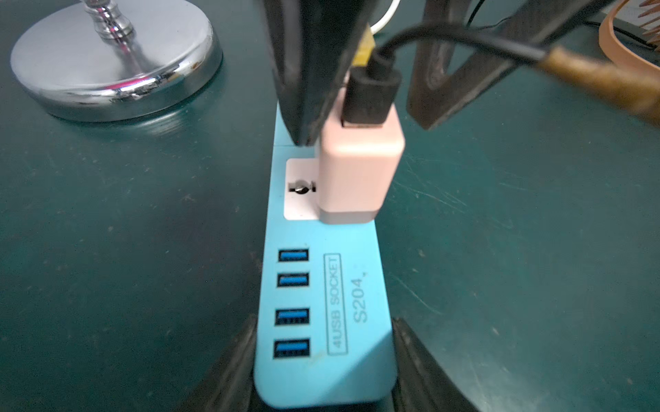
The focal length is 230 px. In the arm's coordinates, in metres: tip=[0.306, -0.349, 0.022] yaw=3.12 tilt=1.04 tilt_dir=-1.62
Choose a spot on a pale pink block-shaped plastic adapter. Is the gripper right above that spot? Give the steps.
Pale pink block-shaped plastic adapter: pixel (357, 170)
Going straight down, the gripper lands at: (327, 332)
Offset right in the image: about 0.007 m
Offset up in the image: about 0.040 m
Image right, in the arm's axes = (cos(yaw), sin(yaw)) = (cos(3.12), sin(3.12)) = (-1.000, 0.022)
Image up, in the arm's axes = (-sin(yaw), cos(yaw)) = (-0.022, -1.000)
Move = offset right * image right + offset up * image up = 0.007 * (-1.000, 0.022) + 0.040 * (-0.022, -1.000) = (-0.008, -0.040) m
New position = tip + move = (0.306, -0.349) + (-0.008, -0.040) = (0.298, -0.389) m
Distance to move = sqrt((-0.008)^2 + (-0.040)^2) = 0.041 m
Lined up (within 0.02 m)? 0.041 >= 0.02, so no
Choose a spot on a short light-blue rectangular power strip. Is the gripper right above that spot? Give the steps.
Short light-blue rectangular power strip: pixel (357, 242)
Going straight down, the gripper lands at: (327, 332)
Offset right in the image: about 0.011 m
Offset up in the image: about 0.029 m
Image right, in the arm's axes = (cos(yaw), sin(yaw)) = (cos(3.12), sin(3.12)) = (-1.000, 0.022)
Image up, in the arm's axes = (-sin(yaw), cos(yaw)) = (-0.022, -1.000)
Move = offset right * image right + offset up * image up = 0.011 * (-1.000, 0.022) + 0.029 * (-0.022, -1.000) = (-0.012, -0.029) m
New position = tip + move = (0.306, -0.349) + (-0.012, -0.029) = (0.294, -0.378) m
Distance to move = sqrt((-0.012)^2 + (-0.029)^2) = 0.031 m
Lined up (within 0.02 m)? 0.031 >= 0.02, so no
